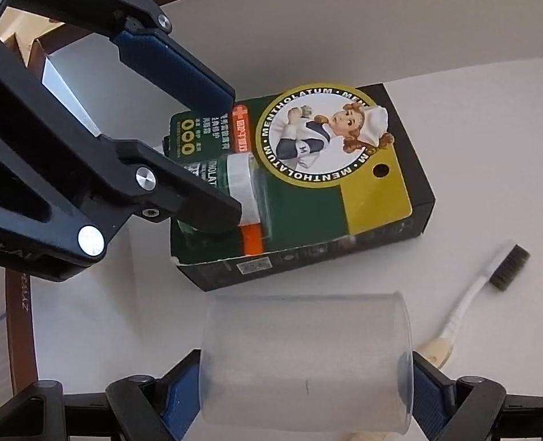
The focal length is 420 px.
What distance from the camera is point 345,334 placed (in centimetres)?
12.2

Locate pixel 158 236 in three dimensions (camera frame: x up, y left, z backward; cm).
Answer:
(-0.8, 6.3, -23.4)

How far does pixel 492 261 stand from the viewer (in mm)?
201

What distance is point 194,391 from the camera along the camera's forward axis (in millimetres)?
113

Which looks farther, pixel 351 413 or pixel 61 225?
pixel 351 413

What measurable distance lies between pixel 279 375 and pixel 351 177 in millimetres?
93

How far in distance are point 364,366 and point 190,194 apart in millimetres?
77

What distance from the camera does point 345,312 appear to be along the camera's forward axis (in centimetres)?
12.9

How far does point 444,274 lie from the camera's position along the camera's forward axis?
0.203 metres

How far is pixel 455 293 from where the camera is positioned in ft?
0.649

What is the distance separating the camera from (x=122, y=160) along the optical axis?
0.364 ft

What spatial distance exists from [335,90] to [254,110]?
0.040 metres

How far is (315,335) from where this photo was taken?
0.124 meters

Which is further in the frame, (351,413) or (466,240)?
(466,240)

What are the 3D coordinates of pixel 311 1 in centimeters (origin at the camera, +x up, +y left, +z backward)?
(11.2, -1.9, -19.8)

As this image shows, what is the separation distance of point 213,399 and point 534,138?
239 mm

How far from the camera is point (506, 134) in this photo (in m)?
0.234

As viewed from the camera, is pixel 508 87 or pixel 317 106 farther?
pixel 508 87

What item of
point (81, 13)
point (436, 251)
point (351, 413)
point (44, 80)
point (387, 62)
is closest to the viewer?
point (351, 413)

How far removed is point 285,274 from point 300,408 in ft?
0.340

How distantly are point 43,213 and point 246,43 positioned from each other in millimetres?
162

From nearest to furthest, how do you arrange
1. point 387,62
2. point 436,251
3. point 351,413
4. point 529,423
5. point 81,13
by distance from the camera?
point 529,423, point 351,413, point 81,13, point 436,251, point 387,62

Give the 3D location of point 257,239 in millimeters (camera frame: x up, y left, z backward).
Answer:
(-8, 6, -176)
